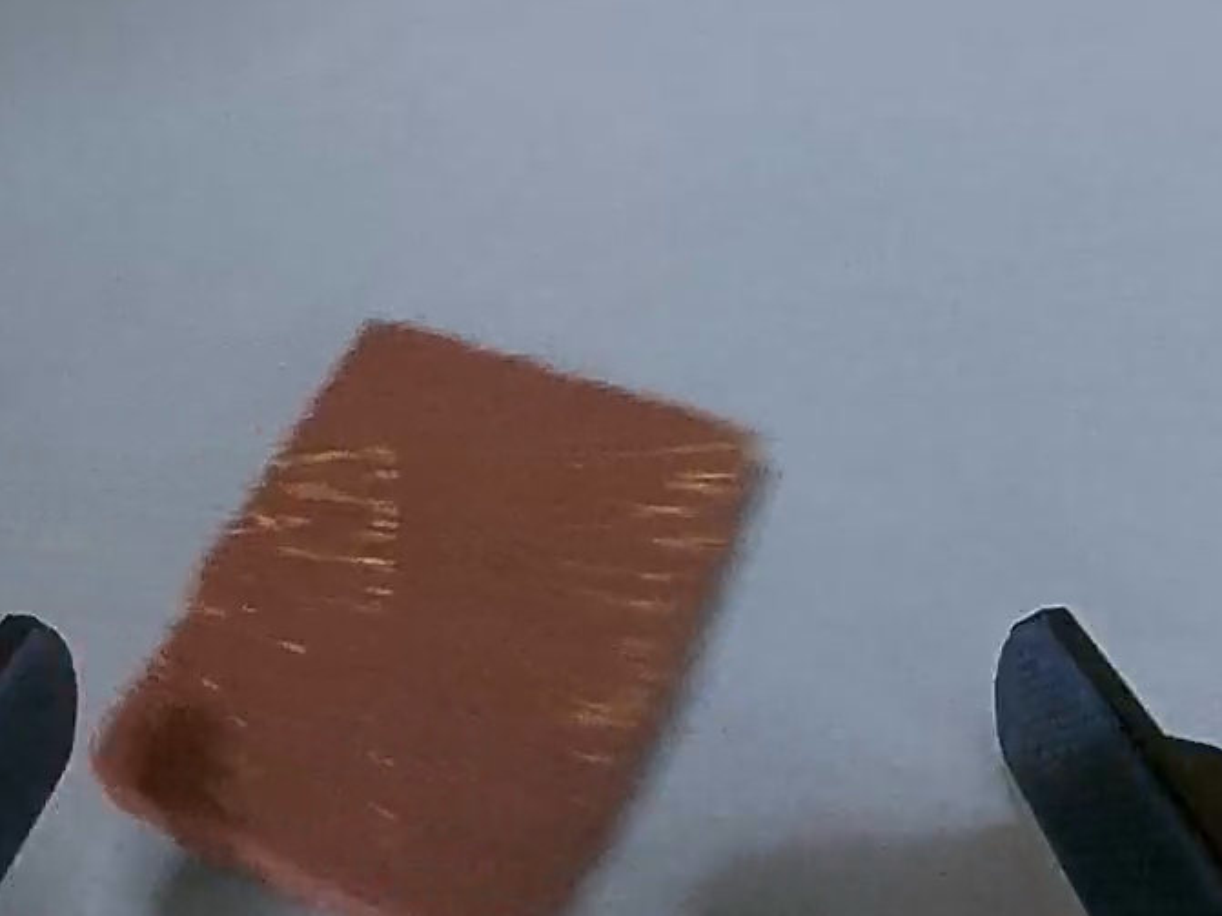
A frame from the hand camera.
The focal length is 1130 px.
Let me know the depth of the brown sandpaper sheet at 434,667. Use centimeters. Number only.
12.7
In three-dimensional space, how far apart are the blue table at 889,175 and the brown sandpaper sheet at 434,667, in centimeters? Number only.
13.4
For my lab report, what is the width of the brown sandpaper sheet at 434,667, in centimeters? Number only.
5.9
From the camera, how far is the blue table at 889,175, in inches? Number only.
8.3
